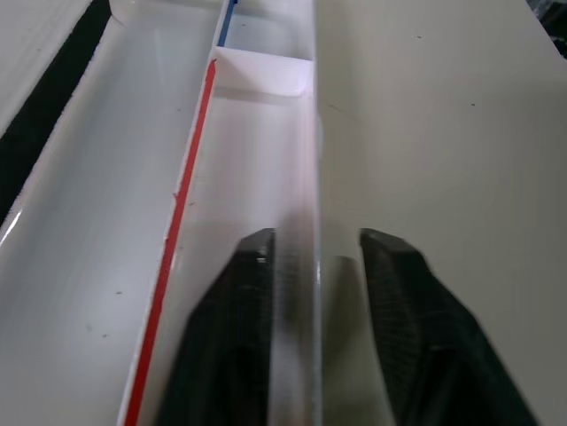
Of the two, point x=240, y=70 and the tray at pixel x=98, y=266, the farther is point x=240, y=70.
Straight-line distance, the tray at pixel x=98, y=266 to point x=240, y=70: eighty-four millimetres.
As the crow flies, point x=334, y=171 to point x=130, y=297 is seventy-eight millimetres.
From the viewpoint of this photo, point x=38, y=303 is eighty-nine millimetres away.
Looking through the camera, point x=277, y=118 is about one hundred thirty-five millimetres away.
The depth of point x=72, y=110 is one hundred twenty millimetres.
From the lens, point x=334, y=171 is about one hundred twenty-seven millimetres away.
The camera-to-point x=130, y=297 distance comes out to ninety-three millimetres.
